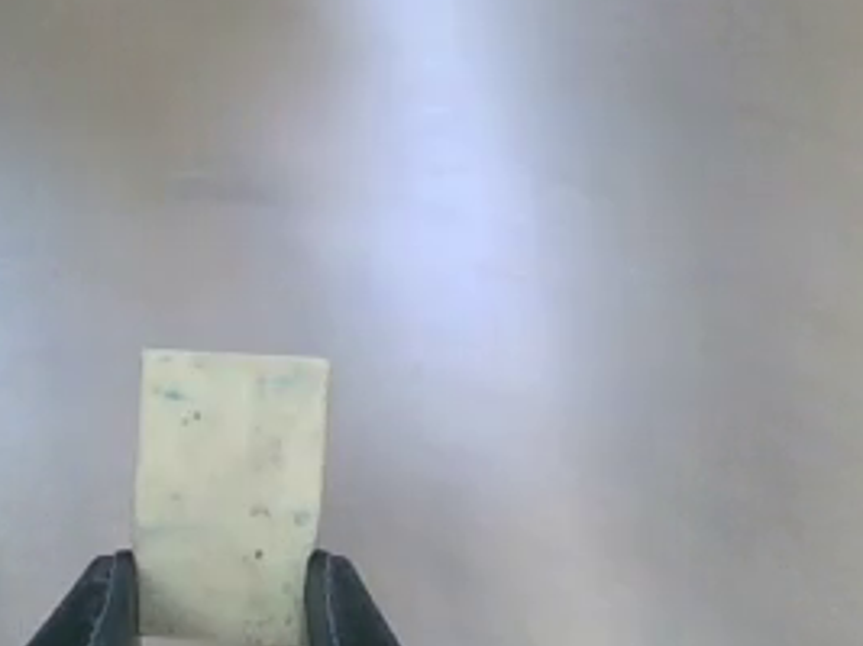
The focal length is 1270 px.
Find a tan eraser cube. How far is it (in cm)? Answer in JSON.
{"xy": [231, 492], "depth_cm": 14.9}
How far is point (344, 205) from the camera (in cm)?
22.5
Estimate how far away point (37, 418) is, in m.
0.224
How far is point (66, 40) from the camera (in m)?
0.231
